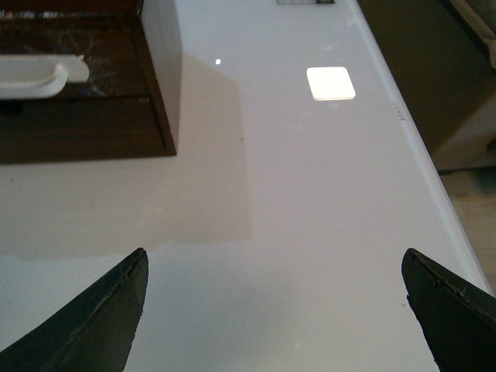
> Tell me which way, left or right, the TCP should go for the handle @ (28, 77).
left
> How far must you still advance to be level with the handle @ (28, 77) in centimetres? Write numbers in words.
twenty-three centimetres
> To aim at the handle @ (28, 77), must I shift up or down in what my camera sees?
up
